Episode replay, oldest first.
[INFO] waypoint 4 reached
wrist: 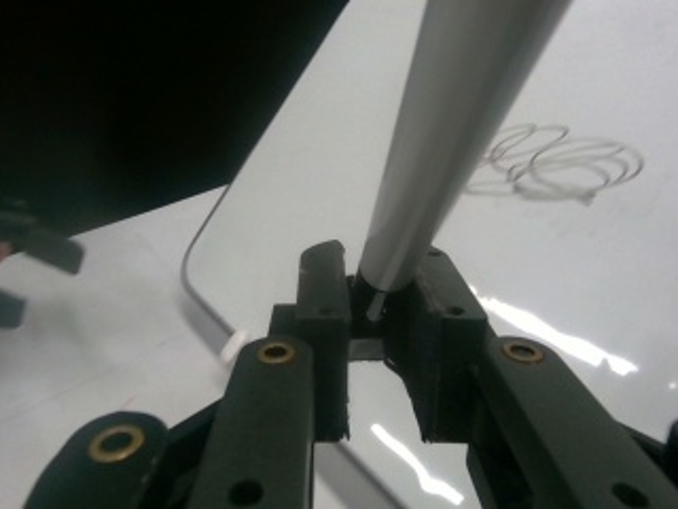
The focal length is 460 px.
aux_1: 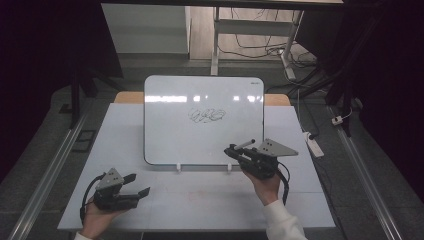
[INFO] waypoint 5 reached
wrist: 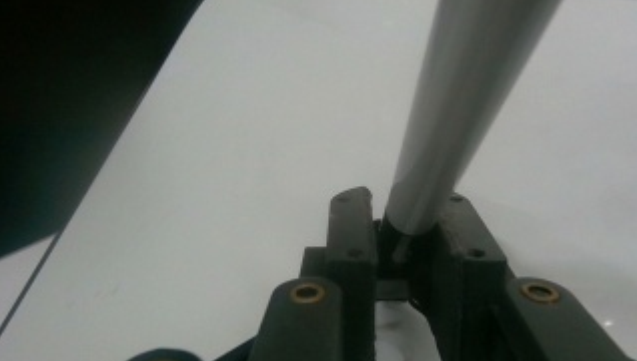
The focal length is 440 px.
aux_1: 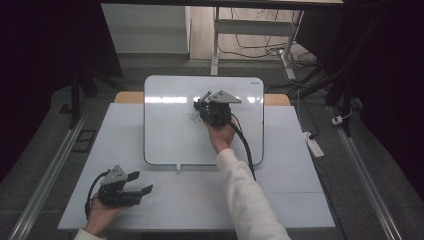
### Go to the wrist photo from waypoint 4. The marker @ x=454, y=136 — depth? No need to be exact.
The marker @ x=454, y=136 sits about 0.05 m away.

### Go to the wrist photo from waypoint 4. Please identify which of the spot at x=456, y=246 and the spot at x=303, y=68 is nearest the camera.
The spot at x=456, y=246, by the look of it.

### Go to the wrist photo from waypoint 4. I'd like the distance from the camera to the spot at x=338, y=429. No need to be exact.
The depth is 0.08 m.

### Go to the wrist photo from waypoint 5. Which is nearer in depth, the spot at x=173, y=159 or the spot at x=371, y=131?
The spot at x=371, y=131, by the look of it.

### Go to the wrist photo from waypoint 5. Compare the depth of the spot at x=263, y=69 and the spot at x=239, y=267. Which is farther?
The spot at x=263, y=69 is farther.

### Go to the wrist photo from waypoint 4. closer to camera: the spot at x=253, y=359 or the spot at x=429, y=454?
The spot at x=253, y=359 is nearer the lens.

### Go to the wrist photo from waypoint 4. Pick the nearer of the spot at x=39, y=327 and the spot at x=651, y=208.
The spot at x=651, y=208 is in front.

